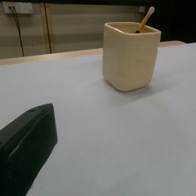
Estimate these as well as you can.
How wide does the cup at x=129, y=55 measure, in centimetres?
9.8 cm

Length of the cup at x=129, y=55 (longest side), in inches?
5.5 in

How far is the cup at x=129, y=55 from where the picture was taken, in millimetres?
288 mm

